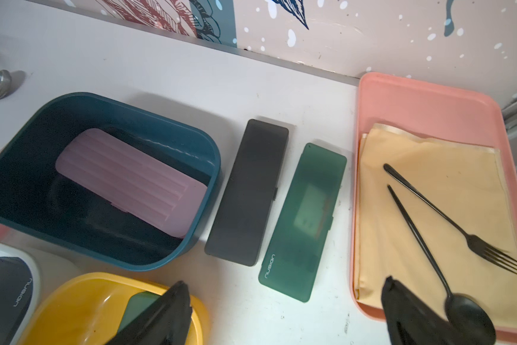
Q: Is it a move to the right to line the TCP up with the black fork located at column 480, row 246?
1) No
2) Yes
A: 2
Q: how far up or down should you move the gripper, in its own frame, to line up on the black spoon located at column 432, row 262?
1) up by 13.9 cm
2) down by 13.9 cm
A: 2
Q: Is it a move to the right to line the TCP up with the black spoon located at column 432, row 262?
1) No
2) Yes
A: 2
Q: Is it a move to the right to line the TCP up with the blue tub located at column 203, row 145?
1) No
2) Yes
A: 1
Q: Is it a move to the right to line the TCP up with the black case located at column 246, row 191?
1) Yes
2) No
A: 2
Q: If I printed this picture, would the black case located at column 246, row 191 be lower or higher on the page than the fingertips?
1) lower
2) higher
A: 2
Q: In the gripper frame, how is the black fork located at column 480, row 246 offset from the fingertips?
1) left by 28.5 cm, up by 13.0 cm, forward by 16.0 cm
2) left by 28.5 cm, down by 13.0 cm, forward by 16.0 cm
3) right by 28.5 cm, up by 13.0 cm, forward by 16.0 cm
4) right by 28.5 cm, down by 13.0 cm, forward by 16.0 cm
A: 4
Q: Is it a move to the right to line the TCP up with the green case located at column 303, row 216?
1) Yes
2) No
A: 1
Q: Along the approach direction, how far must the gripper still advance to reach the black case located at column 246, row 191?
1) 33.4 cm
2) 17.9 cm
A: 2
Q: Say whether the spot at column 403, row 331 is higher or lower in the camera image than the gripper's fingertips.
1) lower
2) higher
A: 1
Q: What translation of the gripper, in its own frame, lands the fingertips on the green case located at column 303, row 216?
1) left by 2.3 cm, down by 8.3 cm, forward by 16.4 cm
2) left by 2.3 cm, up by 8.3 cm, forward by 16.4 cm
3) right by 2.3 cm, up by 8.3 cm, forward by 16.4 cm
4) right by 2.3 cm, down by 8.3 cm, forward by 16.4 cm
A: 4
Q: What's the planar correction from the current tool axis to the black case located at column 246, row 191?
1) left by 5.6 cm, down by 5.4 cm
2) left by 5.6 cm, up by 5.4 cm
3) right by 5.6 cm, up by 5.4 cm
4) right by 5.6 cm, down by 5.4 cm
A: 1
